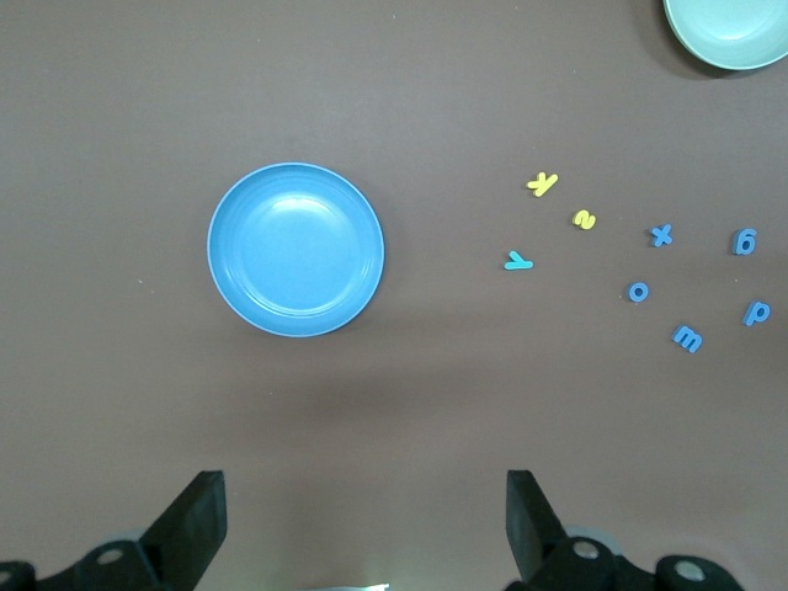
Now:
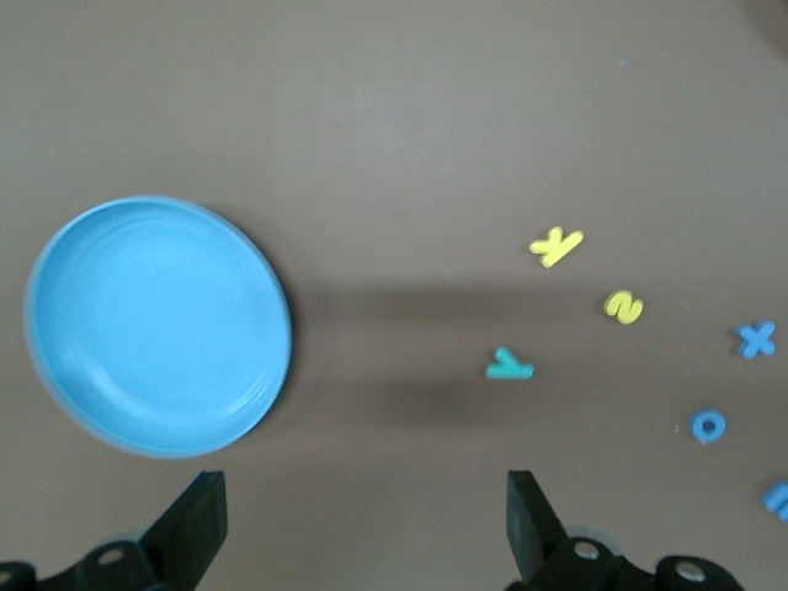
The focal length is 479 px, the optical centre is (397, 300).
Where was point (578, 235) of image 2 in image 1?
[555, 176]
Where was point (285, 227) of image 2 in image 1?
[373, 179]
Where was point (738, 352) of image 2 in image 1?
[651, 244]
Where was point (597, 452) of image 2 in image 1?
[574, 315]
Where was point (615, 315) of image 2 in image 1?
[579, 225]
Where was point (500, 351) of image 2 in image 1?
[512, 252]
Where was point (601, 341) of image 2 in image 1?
[572, 242]
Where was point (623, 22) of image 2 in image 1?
[573, 47]
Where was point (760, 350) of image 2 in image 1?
[664, 241]
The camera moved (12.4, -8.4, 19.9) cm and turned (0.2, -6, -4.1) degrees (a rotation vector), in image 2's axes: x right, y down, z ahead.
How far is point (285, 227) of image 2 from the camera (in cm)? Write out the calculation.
In image 1: (373, 179)
Lens distortion: small
Without the rotation = (373, 179) rotated by (-0.2, 6, 4.1) degrees = (432, 181)
Disparity in x = 432 - 285 = 147 px
Pixels from centre = 432 - 397 = 35 px
Depth = (focal length · move right - pixels from centre · move ahead) / disparity = (479 · 12.4 - 35 · 19.9) / 147 = (5939.6 - 696.5) / 147 = 5243.1 / 147 = 35.7 cm
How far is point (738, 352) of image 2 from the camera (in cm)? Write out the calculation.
In image 1: (651, 244)
Lens distortion: small
Without the rotation = (651, 244) rotated by (-0.2, 6, 4.1) degrees = (723, 263)
Disparity in y = 263 - 352 = -89 px
Pixels from centre = 263 - 300 = -37 px
Depth = (focal length · move down - pixels from centre · move ahead) / disparity = (479 · (-8.4) - (-37) · 19.9) / (-89) = (-4023.6 - (-736.3)) / (-89) = -3287.3 / (-89) = 36.9 cm
